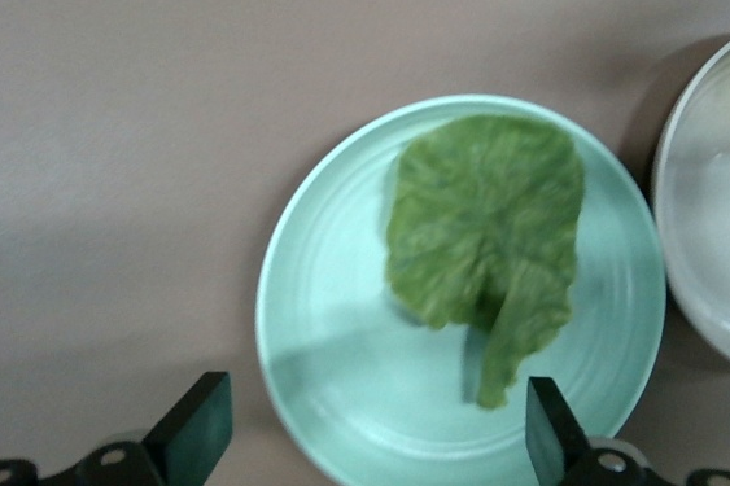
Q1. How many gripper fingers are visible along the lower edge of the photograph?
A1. Two gripper fingers are visible.

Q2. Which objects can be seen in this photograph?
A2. The photograph shows a green lettuce leaf, a mint plate, part of a pale round dish, and the gripper's fingers.

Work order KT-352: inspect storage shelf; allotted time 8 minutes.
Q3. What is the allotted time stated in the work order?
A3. 8 minutes

Q4. where's the mint plate located at (331, 323) from the tool tip, lateral vertical and depth
A4. Head 2.8 centimeters to the left, 0.2 centimeters up and 7.4 centimeters forward.

Q5. The dark green lettuce located at (485, 231), left of the hand or right of it?
A5. The dark green lettuce located at (485, 231)? right.

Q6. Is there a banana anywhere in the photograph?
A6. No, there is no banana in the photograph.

